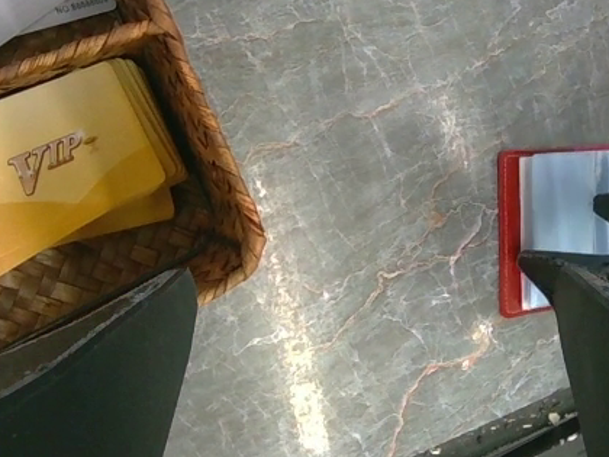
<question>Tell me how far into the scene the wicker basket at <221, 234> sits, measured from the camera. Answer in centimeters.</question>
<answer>29.2 centimeters.</answer>
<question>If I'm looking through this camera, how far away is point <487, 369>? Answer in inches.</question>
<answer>Roughly 15.0 inches.</answer>
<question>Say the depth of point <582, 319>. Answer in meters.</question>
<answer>Maybe 0.124 meters.</answer>
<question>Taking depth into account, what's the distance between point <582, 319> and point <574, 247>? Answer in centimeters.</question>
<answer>My estimate is 29.5 centimeters.</answer>
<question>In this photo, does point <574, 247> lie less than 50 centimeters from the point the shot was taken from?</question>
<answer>Yep</answer>
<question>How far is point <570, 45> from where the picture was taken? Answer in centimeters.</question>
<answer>The depth is 38.2 centimeters.</answer>
